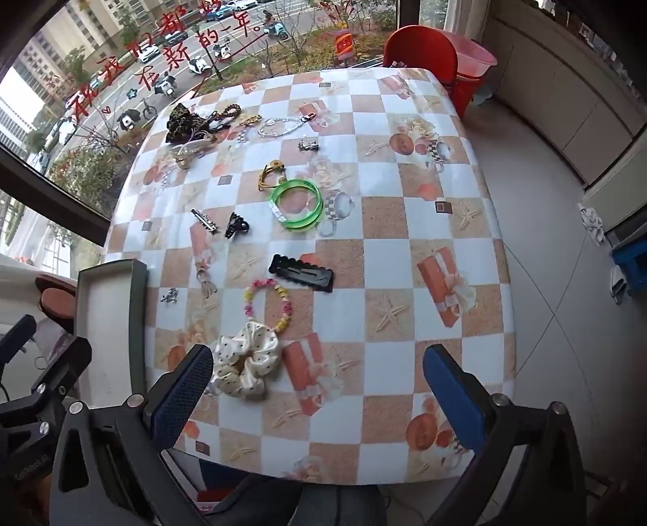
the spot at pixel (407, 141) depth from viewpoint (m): 0.38
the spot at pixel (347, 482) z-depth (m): 0.26
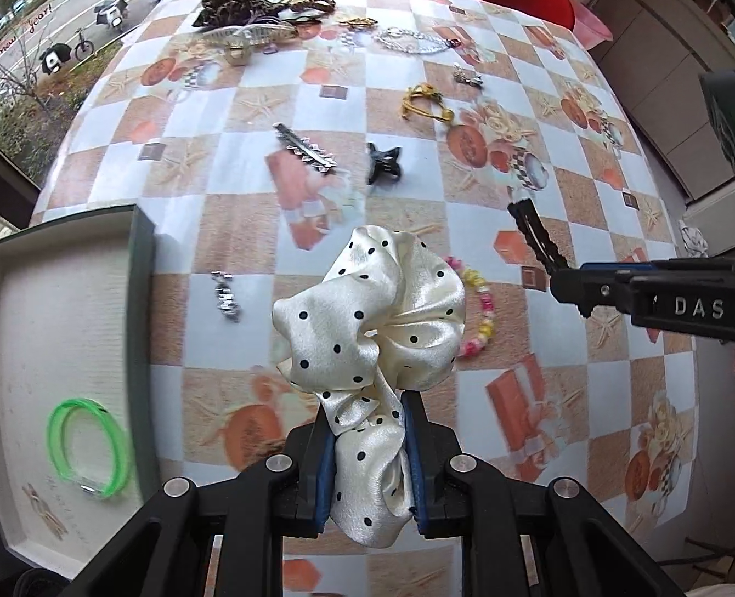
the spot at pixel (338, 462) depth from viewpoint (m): 0.09
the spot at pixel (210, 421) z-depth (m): 0.20
